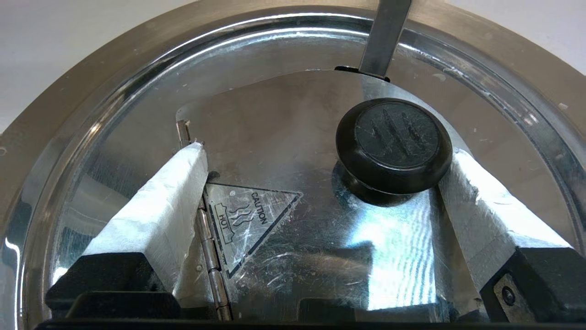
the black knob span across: 34 mm
